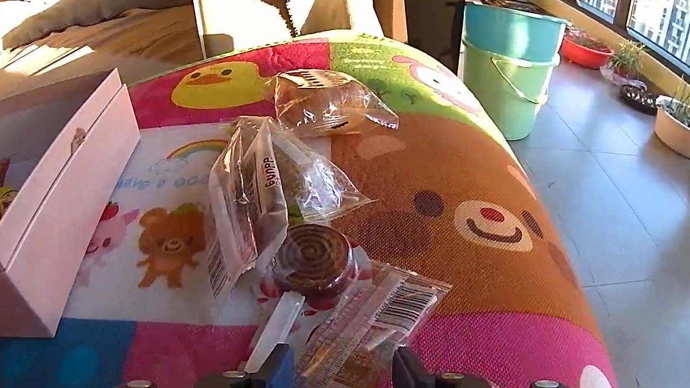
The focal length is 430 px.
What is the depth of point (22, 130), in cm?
29.2
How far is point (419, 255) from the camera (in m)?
0.22
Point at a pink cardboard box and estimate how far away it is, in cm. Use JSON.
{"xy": [70, 135], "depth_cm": 21.4}
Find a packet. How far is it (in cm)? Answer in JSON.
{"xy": [314, 102], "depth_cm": 27.8}
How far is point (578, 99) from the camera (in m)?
1.66
